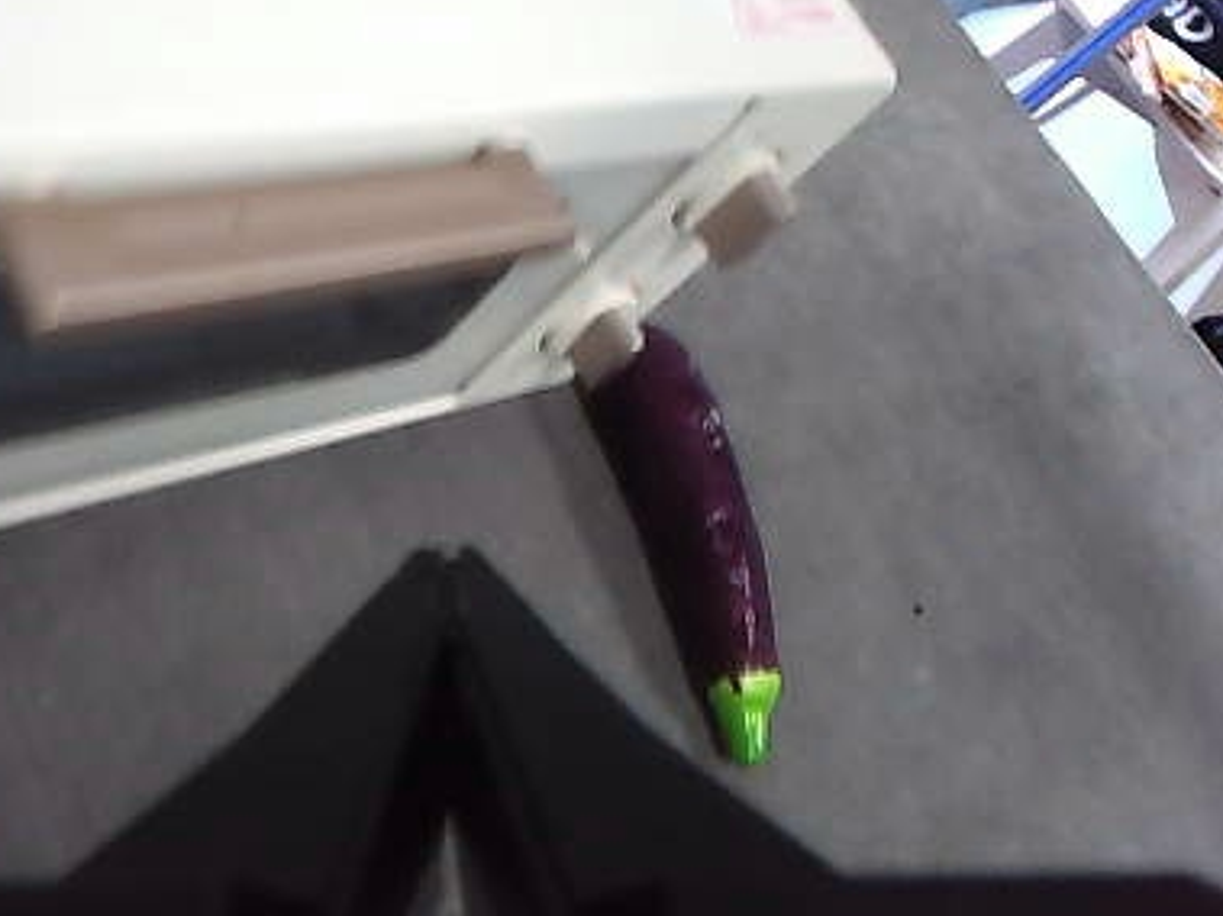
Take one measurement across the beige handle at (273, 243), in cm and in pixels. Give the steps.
Physical size ≈ 2.4 cm
Edge pixels: (268, 185), (278, 298)
Size in the image = √((278 − 268)² + (298 − 185)²) = 113 px
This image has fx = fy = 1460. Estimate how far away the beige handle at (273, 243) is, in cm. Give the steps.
Depth = focal length × physical size / size in the image = 1460 × 2.4 / 113 = 31.0 cm
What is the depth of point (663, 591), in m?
0.543
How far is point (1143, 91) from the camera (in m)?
1.697
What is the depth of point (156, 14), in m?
0.294
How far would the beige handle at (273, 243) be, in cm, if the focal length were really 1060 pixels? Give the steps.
Depth = focal length × physical size / size in the image = 1060 × 2.4 / 113 = 22.5 cm
